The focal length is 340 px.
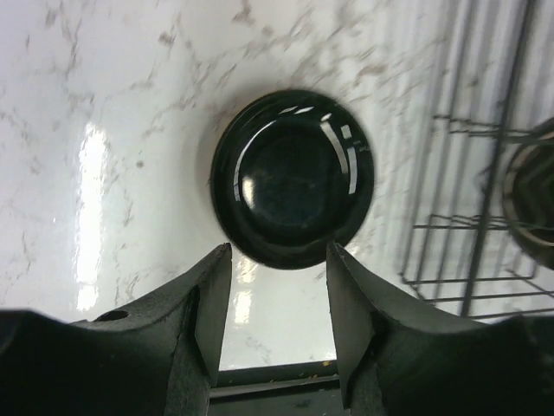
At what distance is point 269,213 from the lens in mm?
294

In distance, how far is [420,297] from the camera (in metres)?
0.388

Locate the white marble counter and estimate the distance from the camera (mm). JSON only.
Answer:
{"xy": [95, 173], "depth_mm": 250}

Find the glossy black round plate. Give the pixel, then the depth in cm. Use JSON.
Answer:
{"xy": [290, 178], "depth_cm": 29.4}

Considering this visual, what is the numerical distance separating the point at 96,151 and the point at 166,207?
2.56 inches

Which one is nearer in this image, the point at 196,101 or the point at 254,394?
the point at 196,101

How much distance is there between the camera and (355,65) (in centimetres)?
30.4

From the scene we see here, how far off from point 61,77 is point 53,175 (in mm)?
68

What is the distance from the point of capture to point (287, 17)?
0.275m

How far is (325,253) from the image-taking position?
305mm

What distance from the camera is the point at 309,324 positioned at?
34.5 cm

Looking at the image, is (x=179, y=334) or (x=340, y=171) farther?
(x=340, y=171)

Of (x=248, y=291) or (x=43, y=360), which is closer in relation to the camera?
(x=43, y=360)

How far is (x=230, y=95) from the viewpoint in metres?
0.272

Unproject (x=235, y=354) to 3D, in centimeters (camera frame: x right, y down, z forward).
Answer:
(-4.5, 13.9, 32.3)

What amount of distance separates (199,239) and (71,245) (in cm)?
9.6

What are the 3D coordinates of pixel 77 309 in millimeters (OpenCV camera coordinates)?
(-162, 79, 265)

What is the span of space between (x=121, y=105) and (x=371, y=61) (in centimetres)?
21.7

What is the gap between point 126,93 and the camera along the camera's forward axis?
0.247 m
